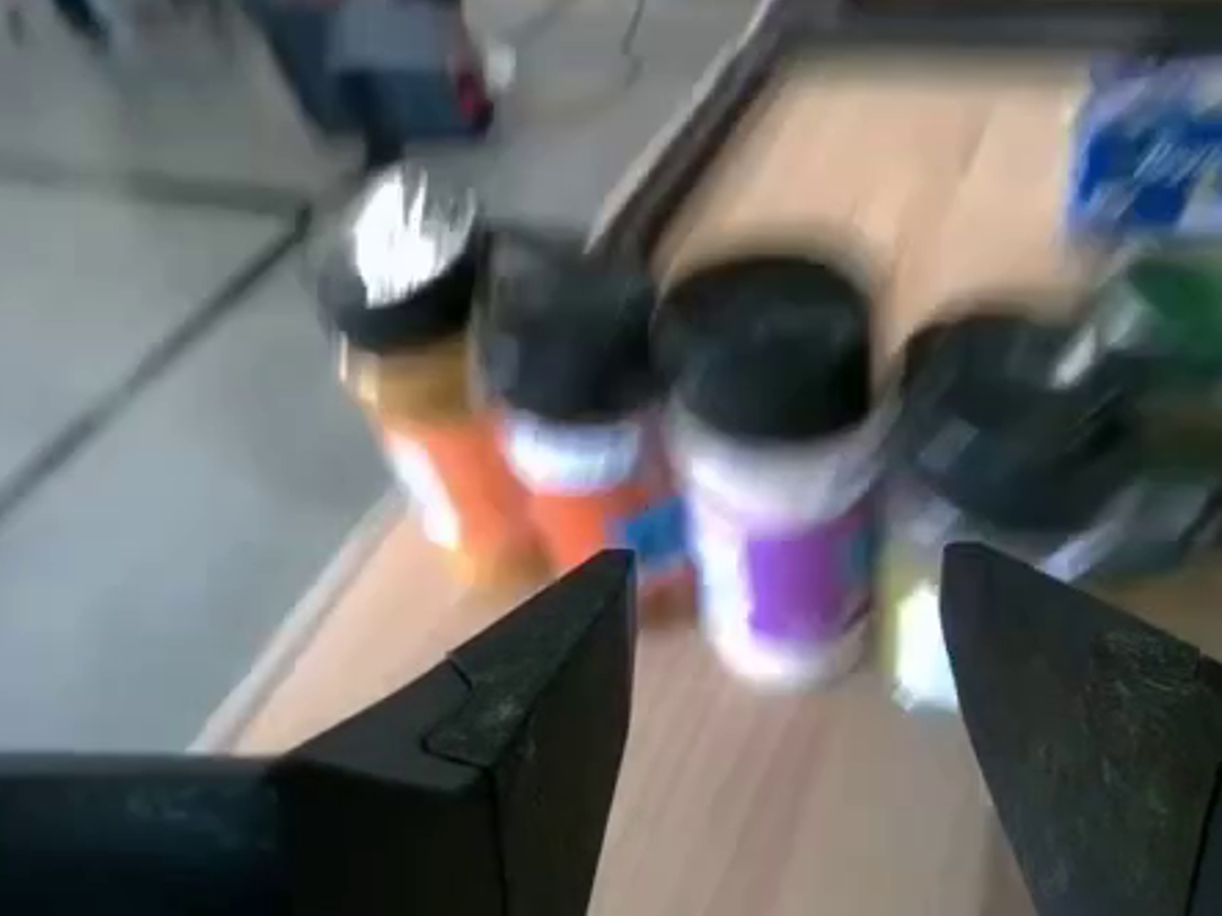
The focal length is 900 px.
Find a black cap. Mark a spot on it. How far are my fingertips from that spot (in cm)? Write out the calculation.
Where the fingertips would meet: at (780, 583), depth ≈ 11.0 cm
Black cap: at (762, 318), depth ≈ 16.2 cm
Ahead = object depth - fingertip depth = 16.2 - 11.0 = 5.2 cm
Right of the fingertips ≈ 0.2 cm
Down from the fingertips ≈ -3.9 cm
Straight-line distance = sqrt(ahead^2 + right^2 + down^2) = sqrt(5.2^2 + 0.2^2 + (-3.9)^2) = 6.5 cm
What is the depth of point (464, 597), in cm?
26.6
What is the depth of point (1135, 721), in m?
0.065
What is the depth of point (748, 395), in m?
0.158
